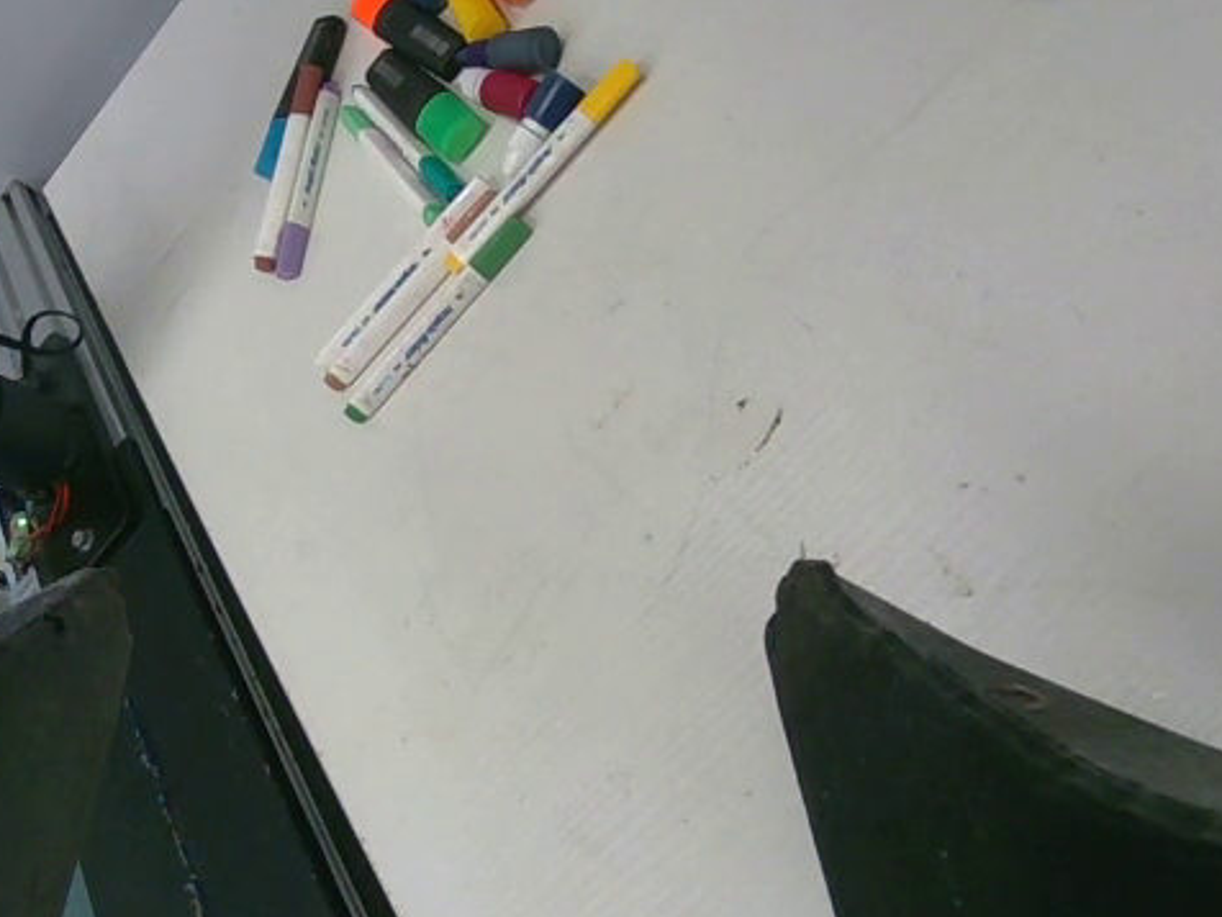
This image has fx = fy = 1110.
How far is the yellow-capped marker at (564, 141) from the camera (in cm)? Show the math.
True size ≈ 12.1 cm
Edges: (450, 268), (635, 65)
Apparent size = √((635 - 450)² + (268 - 65)²) = 275 px
Depth = focal length · true size / apparent size = 1110 · 12.1 / 275 = 48.8 cm
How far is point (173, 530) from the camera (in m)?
0.602
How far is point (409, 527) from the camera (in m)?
0.491
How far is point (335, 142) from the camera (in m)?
0.623
